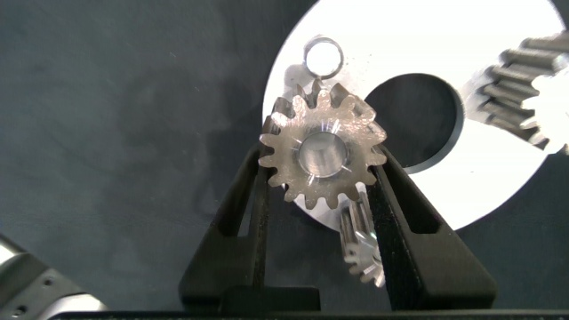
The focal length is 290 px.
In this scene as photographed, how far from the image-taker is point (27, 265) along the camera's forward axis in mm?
274

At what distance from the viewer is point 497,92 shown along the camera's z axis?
0.119 metres

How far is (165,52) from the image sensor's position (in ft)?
0.450

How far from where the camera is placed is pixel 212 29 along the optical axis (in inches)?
5.17

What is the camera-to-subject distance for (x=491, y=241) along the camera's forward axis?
16.8 centimetres

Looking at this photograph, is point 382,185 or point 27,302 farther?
point 27,302

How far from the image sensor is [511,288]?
0.182 m

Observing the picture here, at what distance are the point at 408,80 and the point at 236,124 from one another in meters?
0.086

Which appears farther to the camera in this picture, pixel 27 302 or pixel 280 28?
pixel 27 302

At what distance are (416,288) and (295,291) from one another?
0.028 m

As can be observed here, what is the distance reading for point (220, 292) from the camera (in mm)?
64

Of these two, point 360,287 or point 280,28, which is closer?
point 280,28

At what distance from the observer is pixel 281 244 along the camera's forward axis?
0.181 m

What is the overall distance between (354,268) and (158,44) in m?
0.140

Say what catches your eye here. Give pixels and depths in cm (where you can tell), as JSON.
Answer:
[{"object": "smaller gear", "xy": [322, 152]}, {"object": "white disc", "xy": [498, 169], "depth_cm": 14.2}, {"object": "post", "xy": [322, 56], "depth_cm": 11.9}]

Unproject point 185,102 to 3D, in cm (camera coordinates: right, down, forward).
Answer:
(-5.3, -3.0, 14.7)

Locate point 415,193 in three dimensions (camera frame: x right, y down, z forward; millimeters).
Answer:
(39, 10, 87)

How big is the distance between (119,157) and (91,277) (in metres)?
0.106
